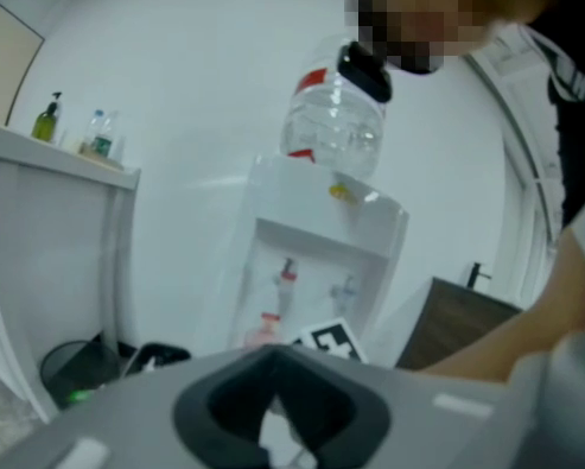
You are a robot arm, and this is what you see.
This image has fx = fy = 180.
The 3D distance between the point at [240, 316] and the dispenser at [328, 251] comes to 188 mm.
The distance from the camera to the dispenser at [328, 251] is 294 mm.
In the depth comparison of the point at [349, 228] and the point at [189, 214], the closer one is the point at [349, 228].
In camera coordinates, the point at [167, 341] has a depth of 513 mm.
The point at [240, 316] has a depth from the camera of 280 mm.
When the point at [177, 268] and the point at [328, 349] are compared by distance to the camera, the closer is the point at [328, 349].
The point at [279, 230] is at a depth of 271 mm.
